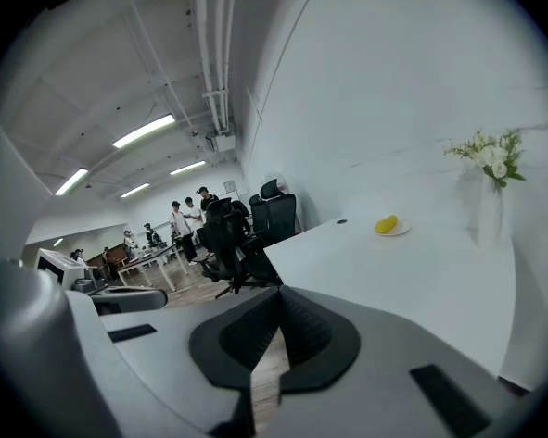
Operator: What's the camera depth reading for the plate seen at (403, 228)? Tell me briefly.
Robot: Maybe 1.4 feet.
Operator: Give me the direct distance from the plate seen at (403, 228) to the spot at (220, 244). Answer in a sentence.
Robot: The distance is about 4.4 feet.
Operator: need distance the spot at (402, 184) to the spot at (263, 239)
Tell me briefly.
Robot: About 5.0 feet.
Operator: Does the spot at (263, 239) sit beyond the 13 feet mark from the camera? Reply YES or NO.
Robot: NO
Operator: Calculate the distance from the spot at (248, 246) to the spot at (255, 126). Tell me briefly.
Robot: Estimated: 5.8 feet.
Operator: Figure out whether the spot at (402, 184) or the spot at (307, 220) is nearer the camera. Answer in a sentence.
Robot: It's the spot at (402, 184).
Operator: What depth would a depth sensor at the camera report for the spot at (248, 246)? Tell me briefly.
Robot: About 5.1 feet.
